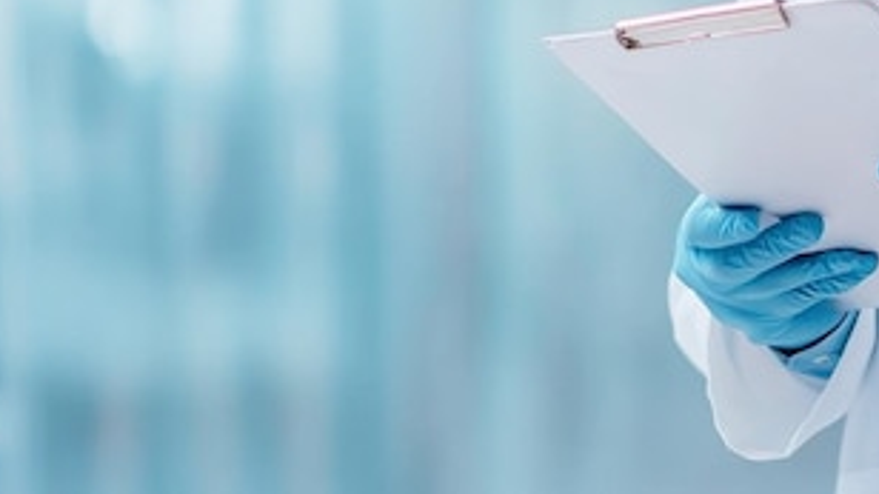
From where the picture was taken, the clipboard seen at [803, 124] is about 142.6 centimetres away.
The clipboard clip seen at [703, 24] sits 137.6 centimetres from the camera.
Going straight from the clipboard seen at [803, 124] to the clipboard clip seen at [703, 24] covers 8.1 centimetres.
